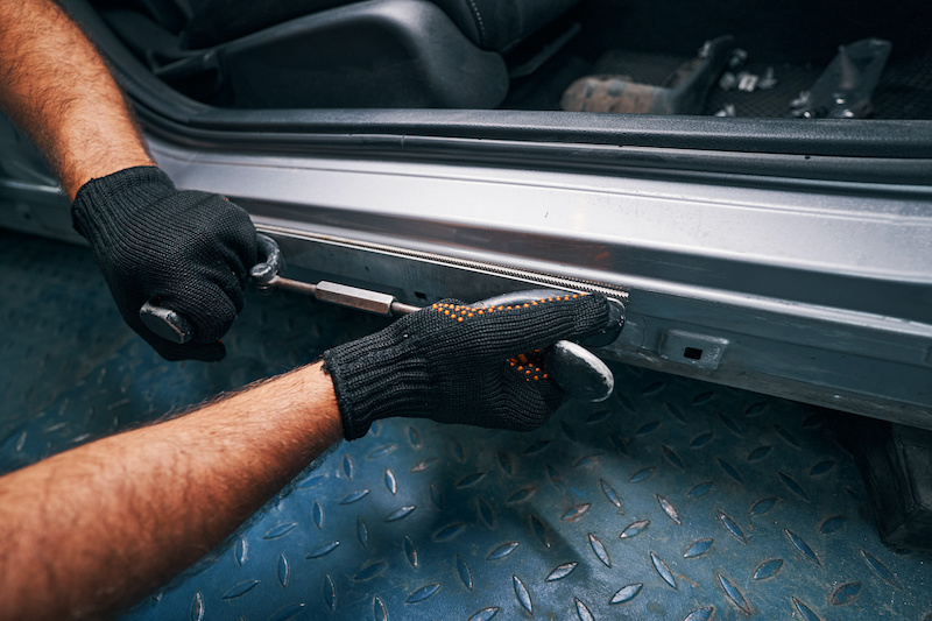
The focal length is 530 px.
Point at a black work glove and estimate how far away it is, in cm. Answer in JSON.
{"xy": [461, 365], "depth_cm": 33.6}
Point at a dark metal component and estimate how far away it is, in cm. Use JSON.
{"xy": [649, 96], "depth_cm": 56.3}
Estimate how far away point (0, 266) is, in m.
0.791
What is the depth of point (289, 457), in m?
0.319
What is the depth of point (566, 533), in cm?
40.8
